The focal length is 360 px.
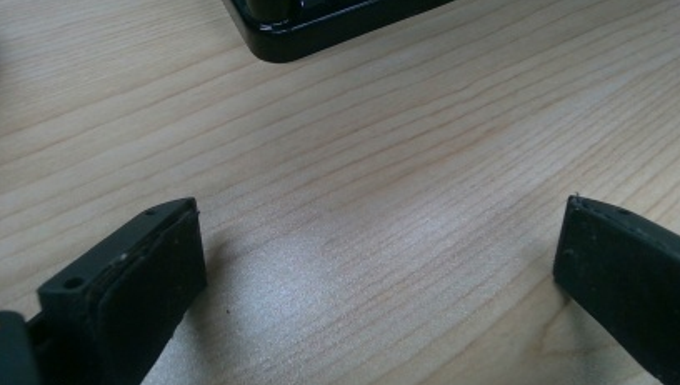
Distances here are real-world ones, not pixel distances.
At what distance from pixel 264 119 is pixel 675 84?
14.1 centimetres

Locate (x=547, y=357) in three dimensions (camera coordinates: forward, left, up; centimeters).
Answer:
(8.6, -5.0, -4.0)

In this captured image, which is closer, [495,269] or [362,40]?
[495,269]

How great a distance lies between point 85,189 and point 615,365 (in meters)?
0.150

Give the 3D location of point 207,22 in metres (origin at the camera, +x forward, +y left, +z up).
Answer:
(0.141, 0.052, 0.067)

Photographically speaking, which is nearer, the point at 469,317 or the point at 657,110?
the point at 469,317

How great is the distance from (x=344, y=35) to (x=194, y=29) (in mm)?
59

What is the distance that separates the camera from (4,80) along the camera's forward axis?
129mm

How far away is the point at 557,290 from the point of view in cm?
9.3

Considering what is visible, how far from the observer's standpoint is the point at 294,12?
0.122 meters

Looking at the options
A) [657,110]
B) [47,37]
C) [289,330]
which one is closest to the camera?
[289,330]

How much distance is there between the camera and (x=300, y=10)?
12.3 cm

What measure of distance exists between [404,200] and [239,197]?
0.048 meters

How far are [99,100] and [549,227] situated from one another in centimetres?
15.0

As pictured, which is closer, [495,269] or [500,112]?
[495,269]

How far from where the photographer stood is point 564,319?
90 millimetres

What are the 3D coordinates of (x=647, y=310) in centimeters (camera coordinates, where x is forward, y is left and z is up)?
(6.4, -5.5, -2.1)

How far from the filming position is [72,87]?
0.416ft

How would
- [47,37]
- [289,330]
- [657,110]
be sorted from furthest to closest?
[47,37]
[657,110]
[289,330]

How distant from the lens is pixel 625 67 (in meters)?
0.126

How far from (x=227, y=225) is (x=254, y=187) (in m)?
0.014

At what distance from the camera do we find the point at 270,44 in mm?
124

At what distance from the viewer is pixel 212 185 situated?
4.28 inches
